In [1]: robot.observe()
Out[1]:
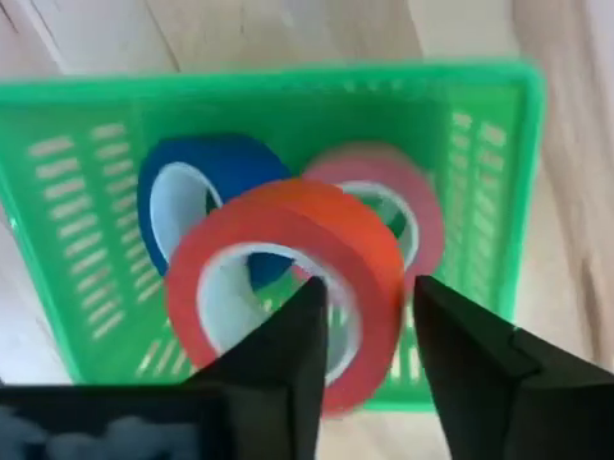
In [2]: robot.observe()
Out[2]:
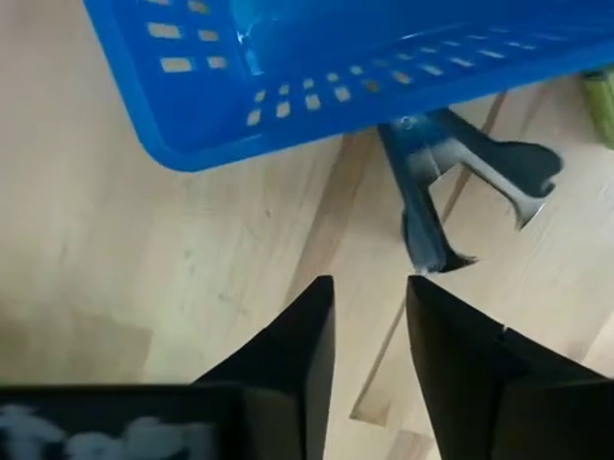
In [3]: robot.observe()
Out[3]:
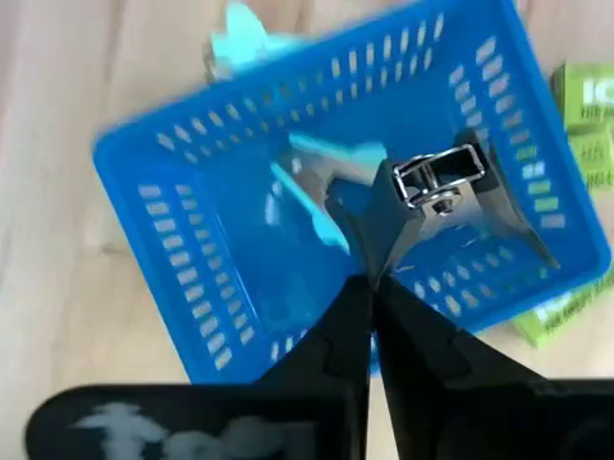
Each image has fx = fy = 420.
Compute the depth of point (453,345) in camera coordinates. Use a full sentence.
Seen from the camera, point (453,345) lies at a depth of 6.9 centimeters.
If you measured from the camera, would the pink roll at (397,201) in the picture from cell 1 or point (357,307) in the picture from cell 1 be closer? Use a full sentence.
Between point (357,307) in the picture from cell 1 and the pink roll at (397,201) in the picture from cell 1, the nearer to the camera turns out to be point (357,307) in the picture from cell 1.
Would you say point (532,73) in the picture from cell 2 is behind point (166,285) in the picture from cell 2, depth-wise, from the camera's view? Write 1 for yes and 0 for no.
0
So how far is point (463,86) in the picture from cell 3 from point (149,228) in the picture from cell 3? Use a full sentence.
The straight-line distance between point (463,86) in the picture from cell 3 and point (149,228) in the picture from cell 3 is 14.0 centimeters.
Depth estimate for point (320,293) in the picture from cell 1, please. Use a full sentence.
Point (320,293) in the picture from cell 1 appears at a camera distance of 9.4 centimeters.
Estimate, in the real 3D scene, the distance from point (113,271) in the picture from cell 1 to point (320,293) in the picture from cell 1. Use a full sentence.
The vector from point (113,271) in the picture from cell 1 to point (320,293) in the picture from cell 1 has a length of 10.6 centimeters.
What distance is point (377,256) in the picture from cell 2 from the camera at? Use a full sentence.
The distance from the camera to point (377,256) in the picture from cell 2 is 15.4 centimeters.
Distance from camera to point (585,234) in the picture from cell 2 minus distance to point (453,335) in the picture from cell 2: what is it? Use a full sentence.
Depth-wise, point (585,234) in the picture from cell 2 exceeds point (453,335) in the picture from cell 2 by 7.5 centimeters.
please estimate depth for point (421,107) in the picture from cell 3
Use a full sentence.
Seen from the camera, point (421,107) in the picture from cell 3 lies at a depth of 18.8 centimeters.
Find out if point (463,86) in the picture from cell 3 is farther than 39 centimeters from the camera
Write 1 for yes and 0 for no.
0
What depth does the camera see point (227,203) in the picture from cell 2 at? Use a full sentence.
The distance between the lens and point (227,203) in the picture from cell 2 is 14.6 centimeters.
